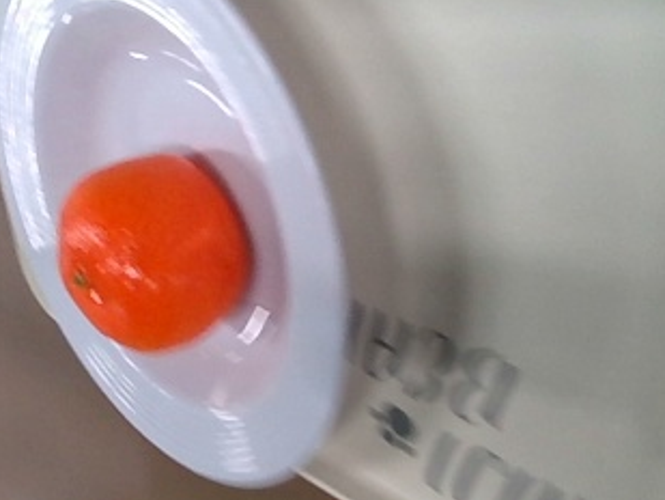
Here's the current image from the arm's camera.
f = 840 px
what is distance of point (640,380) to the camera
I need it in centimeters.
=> 22.6
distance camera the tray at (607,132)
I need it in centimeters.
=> 21.2
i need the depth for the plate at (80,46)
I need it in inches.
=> 13.1
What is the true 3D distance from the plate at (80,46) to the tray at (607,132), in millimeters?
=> 212
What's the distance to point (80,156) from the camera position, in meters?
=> 0.384
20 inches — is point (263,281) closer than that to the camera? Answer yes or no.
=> Yes.
